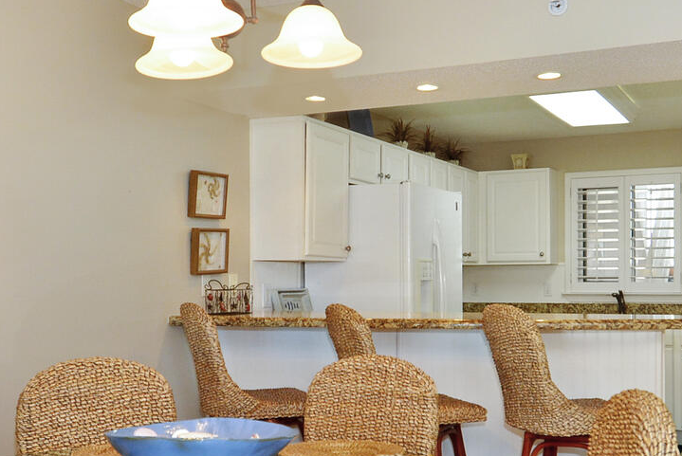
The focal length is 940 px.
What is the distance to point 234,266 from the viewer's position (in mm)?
4746

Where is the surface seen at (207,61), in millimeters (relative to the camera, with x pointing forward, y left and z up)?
(2323, 327, 405)

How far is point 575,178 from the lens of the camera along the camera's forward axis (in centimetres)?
745

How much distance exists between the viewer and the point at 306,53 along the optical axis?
7.63ft

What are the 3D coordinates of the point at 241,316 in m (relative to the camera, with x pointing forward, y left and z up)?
(4.39, 0.47, -0.42)

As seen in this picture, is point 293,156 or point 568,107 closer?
point 293,156

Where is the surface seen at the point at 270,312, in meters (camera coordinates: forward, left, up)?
(4.95, 0.37, -0.45)

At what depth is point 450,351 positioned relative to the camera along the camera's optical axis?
4035 millimetres

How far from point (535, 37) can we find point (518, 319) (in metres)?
1.09

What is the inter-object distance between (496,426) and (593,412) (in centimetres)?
66

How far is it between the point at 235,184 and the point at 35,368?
1.63 meters

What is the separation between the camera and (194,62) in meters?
2.32

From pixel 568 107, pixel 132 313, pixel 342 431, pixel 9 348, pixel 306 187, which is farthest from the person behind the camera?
pixel 568 107

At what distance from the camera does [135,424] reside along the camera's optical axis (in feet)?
8.77

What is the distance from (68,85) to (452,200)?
288 centimetres

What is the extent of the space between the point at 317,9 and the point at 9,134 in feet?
5.31

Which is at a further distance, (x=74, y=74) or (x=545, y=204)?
(x=545, y=204)

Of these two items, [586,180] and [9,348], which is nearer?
[9,348]

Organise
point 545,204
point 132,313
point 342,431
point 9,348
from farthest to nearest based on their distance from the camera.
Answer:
1. point 545,204
2. point 132,313
3. point 9,348
4. point 342,431

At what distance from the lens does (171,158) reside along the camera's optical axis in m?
4.31

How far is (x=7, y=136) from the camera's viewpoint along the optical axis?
342cm

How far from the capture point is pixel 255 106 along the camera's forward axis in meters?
4.62

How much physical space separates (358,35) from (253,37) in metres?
0.53
